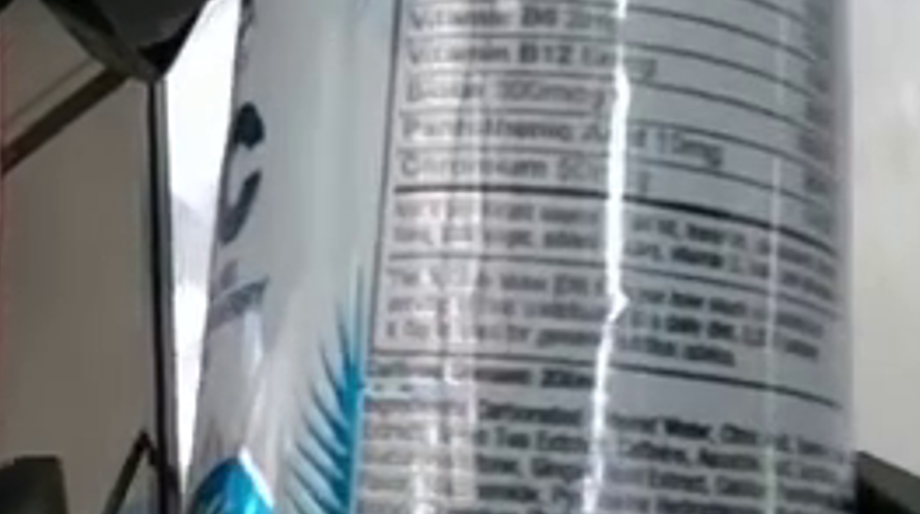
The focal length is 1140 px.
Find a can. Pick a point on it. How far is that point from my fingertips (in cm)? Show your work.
Where the fingertips would meet: pixel (445, 504), depth ~ 10.9 cm
Can: pixel (543, 312), depth ~ 7.8 cm
Forward = object depth - fingertip depth = 7.8 - 10.9 = -3.1 cm
Right of the fingertips ~ 0.4 cm
Down from the fingertips ~ -1.8 cm
Distance = sqrt(forward**2 + right**2 + down**2) = sqrt((-3.1)**2 + 0.4**2 + (-1.8)**2) = 3.6 cm
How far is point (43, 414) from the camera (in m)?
2.009
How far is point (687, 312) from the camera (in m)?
0.080
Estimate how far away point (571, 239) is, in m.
0.079
